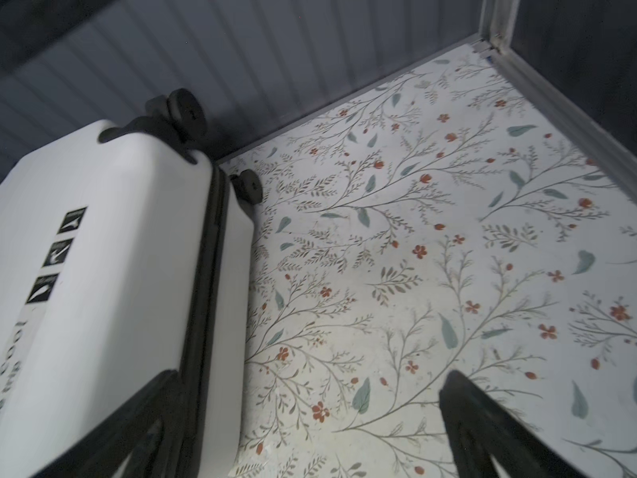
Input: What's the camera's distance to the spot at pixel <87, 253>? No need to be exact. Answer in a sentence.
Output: I'd estimate 20 cm.
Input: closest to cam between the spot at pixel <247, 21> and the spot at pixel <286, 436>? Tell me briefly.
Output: Closer: the spot at pixel <286, 436>
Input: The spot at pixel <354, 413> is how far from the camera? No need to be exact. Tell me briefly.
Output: 29 cm.
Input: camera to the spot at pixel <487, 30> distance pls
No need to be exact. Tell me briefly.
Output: Approximately 48 cm.
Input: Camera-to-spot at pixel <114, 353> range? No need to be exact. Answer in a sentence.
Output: The camera is 19 cm from the spot at pixel <114, 353>.
